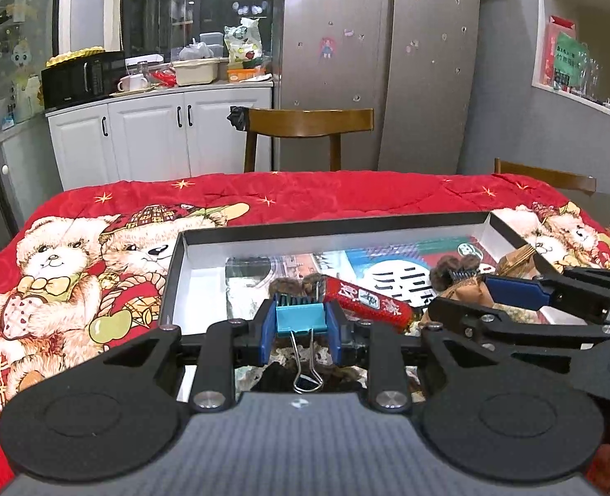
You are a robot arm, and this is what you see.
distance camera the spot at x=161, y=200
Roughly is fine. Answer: Around 37 cm
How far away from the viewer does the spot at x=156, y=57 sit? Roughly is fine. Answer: Around 147 cm
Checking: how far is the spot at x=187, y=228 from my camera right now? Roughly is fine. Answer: Around 32 cm
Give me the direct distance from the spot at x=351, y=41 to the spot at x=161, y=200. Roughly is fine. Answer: Around 107 cm
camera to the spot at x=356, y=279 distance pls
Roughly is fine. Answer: Around 25 cm
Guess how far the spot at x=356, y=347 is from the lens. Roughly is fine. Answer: Around 10 cm
